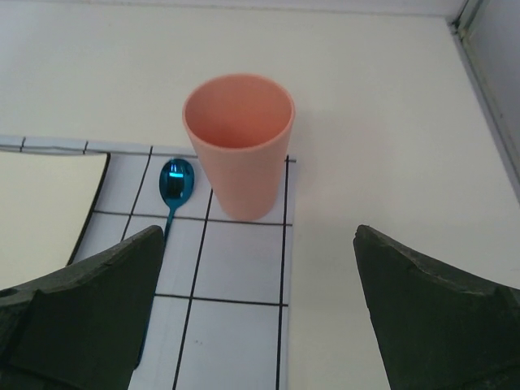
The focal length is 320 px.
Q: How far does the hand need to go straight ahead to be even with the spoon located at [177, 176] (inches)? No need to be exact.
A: Something like 6 in.
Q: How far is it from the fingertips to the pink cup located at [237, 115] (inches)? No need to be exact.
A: I estimate 7 in.
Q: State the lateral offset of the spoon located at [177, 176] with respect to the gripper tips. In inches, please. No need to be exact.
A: My estimate is 3 in to the left.
